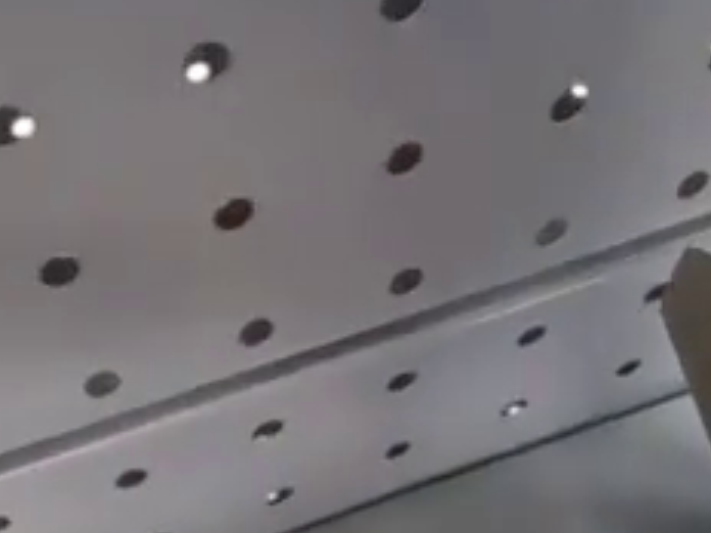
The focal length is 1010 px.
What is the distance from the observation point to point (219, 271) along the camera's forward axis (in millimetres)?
139

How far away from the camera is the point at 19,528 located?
162mm

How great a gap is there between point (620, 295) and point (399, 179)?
0.200ft

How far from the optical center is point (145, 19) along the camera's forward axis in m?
0.108

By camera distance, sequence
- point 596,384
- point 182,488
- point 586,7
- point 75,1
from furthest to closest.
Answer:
point 596,384 > point 182,488 > point 586,7 > point 75,1

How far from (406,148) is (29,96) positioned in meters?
0.052

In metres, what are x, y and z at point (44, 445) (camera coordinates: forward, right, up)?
(0.150, -0.048, -0.028)

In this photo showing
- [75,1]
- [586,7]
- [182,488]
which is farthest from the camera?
[182,488]

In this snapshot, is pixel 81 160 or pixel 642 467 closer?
pixel 81 160

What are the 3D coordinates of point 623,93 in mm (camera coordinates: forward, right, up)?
(148, 36, 24)

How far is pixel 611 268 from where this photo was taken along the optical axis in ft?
0.580

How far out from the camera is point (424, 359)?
0.571ft

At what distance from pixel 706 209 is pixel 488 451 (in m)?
0.064

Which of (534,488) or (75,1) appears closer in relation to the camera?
(75,1)

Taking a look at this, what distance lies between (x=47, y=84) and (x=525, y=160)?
7.1cm

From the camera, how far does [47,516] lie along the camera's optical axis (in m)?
0.163

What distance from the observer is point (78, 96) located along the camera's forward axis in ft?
0.362

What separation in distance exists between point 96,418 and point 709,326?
0.283 feet

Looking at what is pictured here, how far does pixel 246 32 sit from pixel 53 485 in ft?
0.277

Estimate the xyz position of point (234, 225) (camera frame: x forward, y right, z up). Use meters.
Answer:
(0.134, -0.016, 0.006)

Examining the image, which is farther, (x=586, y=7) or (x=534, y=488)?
(x=534, y=488)

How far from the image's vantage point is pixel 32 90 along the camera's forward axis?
10.7 cm

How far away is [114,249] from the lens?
12.8 cm
